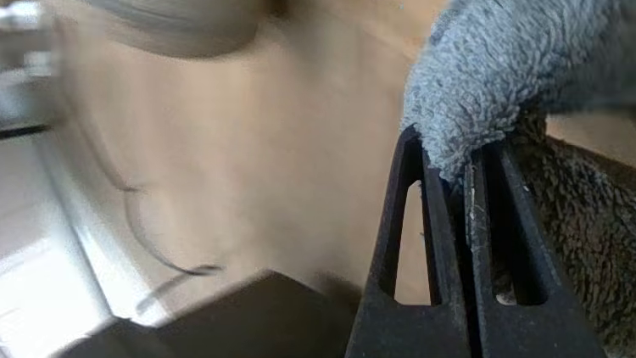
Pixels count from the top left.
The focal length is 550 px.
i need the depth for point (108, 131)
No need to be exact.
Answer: 106 cm
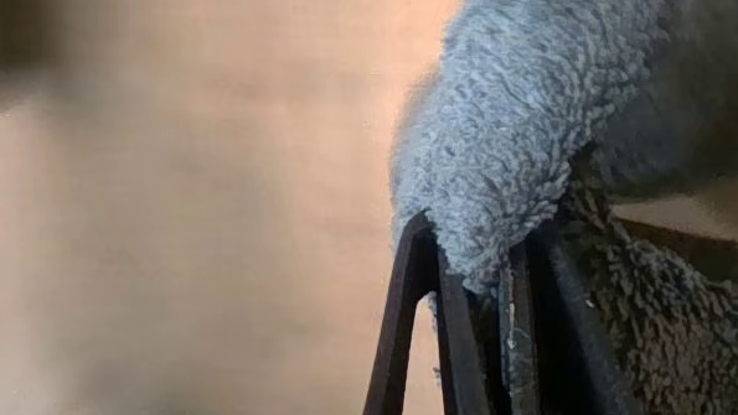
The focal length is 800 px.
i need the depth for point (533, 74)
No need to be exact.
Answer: 11 cm
